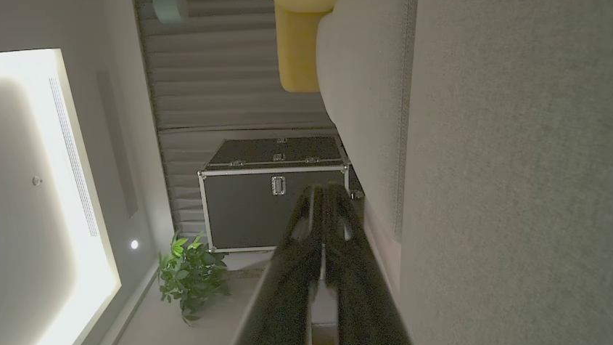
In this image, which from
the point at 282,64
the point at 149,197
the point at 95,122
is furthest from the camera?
the point at 149,197

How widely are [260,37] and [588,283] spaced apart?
3678 mm

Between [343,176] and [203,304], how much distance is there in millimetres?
1962

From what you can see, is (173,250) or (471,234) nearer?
(471,234)

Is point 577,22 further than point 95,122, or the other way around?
point 95,122

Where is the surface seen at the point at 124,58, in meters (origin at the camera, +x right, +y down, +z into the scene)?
(-1.793, -1.123, 3.554)

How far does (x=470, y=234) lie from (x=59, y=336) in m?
3.442

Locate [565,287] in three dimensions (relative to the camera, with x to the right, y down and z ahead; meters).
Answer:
(0.115, 0.051, 0.153)

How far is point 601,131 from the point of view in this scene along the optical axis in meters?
0.131

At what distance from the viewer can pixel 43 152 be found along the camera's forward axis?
8.881 feet

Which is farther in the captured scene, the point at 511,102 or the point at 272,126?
the point at 272,126

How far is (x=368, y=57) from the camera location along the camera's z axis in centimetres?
67.5

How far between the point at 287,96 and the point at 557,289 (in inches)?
143.04

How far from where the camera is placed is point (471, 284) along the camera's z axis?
0.771 feet

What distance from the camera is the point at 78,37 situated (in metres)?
3.021

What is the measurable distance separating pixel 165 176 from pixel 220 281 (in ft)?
4.258

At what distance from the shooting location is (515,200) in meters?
0.186

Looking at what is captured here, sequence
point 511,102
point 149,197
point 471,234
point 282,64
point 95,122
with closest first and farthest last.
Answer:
point 511,102, point 471,234, point 282,64, point 95,122, point 149,197

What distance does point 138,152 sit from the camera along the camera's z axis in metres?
3.872

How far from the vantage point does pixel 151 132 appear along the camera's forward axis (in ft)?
12.495

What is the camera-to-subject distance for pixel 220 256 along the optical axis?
3.463 m

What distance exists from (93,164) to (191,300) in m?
1.513

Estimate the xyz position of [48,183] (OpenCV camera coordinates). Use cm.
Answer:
(-195.9, 8.3, 275.3)
